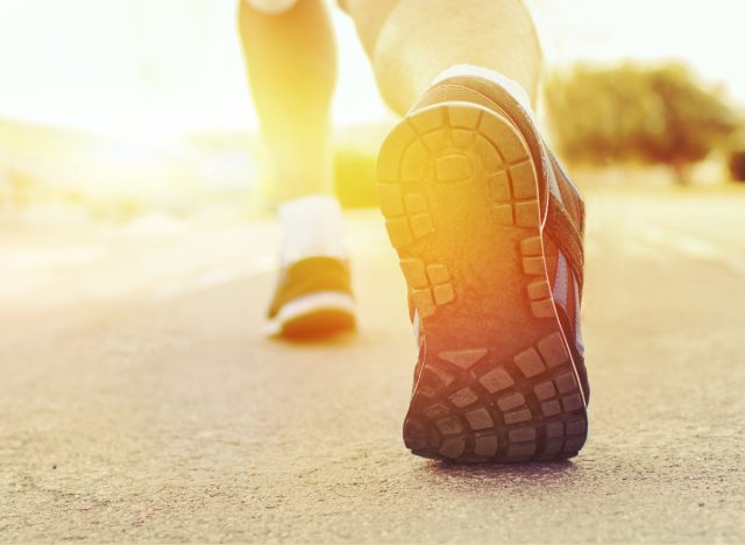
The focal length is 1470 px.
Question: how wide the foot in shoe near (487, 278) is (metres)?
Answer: about 0.111 metres

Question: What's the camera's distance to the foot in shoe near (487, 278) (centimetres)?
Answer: about 94.5 centimetres

